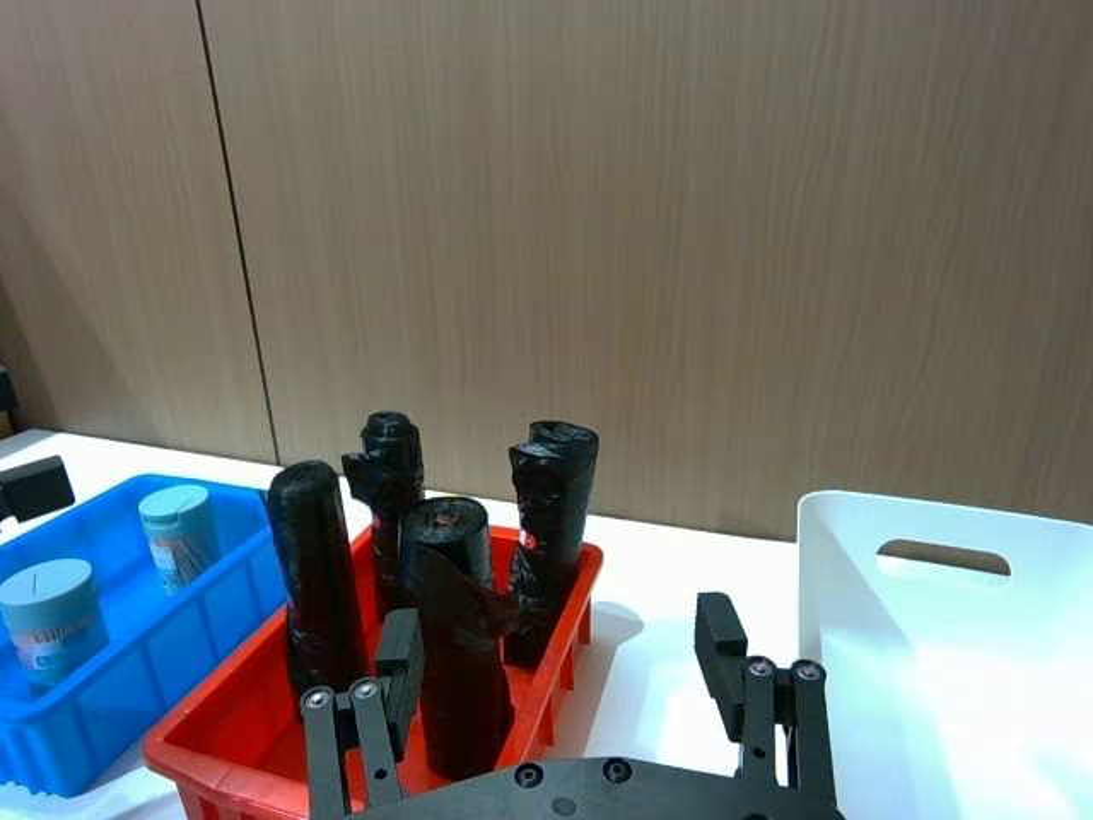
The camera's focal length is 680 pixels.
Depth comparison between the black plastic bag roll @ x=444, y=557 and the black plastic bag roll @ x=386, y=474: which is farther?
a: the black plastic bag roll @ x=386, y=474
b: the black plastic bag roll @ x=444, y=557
a: the black plastic bag roll @ x=386, y=474
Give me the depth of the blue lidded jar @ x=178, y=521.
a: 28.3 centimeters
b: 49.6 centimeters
b: 49.6 centimeters
